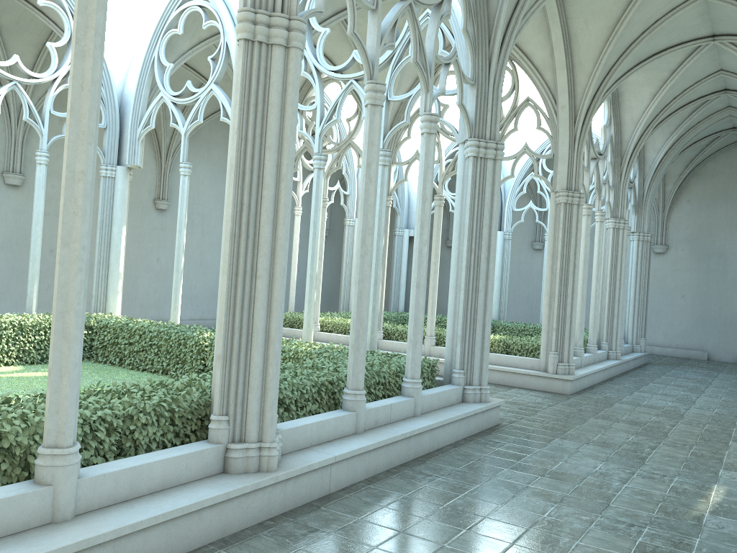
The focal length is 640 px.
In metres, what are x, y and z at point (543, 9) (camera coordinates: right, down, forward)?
(3.33, -5.08, 12.13)

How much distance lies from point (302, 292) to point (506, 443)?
731 inches

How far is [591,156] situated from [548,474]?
10075 mm

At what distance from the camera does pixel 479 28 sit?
8950 millimetres

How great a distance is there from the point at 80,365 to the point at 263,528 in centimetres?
191

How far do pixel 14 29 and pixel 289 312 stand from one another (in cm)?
972

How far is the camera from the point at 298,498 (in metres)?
5.42

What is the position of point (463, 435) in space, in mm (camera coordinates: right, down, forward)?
(1231, 2064, 8300)

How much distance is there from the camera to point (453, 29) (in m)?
9.51

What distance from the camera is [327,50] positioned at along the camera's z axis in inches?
588

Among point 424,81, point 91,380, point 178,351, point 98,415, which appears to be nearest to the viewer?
point 98,415

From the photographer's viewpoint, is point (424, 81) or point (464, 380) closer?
point (424, 81)

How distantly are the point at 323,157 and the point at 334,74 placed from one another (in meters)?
1.37

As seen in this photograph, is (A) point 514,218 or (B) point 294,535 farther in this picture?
(A) point 514,218

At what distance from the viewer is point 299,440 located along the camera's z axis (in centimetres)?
588

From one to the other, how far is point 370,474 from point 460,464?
1.21m

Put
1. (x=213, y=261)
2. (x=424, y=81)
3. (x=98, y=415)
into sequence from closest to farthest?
(x=98, y=415) < (x=424, y=81) < (x=213, y=261)

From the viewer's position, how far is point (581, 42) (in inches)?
483

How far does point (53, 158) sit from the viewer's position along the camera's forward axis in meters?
16.9

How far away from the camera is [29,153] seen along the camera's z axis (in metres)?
16.4

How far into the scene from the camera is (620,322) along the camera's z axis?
16.9m

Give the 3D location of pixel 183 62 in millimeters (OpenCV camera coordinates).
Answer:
(-4027, -4671, 13922)

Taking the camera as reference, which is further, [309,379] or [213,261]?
[213,261]
